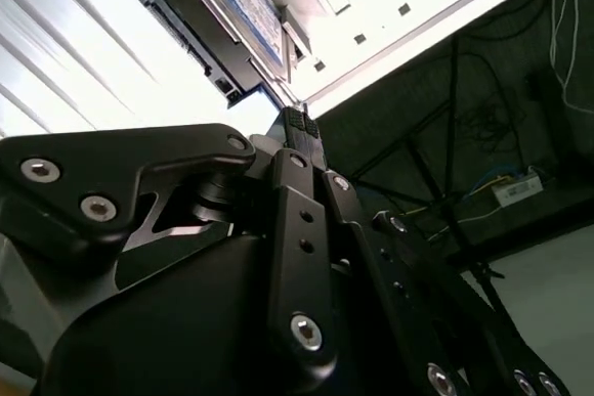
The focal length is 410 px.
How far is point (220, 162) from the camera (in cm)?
10.6
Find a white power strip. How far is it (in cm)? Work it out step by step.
Pixel: (508, 193)
Opposite edges: (497, 197), (540, 182)
Size in pixels = √((540 - 497)² + (197 - 182)²) = 46 px
True size ≈ 15.5 cm
Depth = focal length × true size / size in pixels = 410 × 15.5 / 46 = 138.2 cm
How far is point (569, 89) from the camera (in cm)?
124.9
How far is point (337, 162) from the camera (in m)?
1.38
